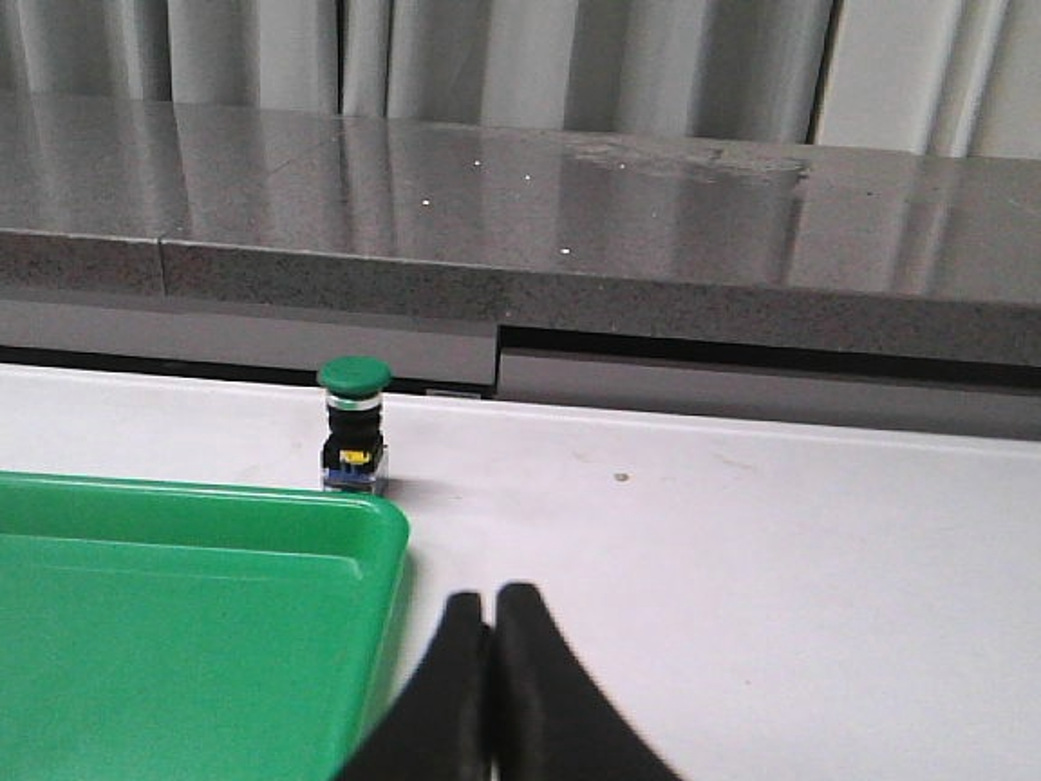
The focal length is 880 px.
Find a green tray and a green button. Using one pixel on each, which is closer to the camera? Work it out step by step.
Green tray: at (152, 658), depth ≈ 37.4 cm
Green button: at (349, 375), depth ≈ 45.3 cm
Compare the depths: 37.4 < 45.3
Answer: green tray
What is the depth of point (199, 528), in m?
0.442
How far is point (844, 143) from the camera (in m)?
1.103
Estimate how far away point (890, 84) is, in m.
1.069
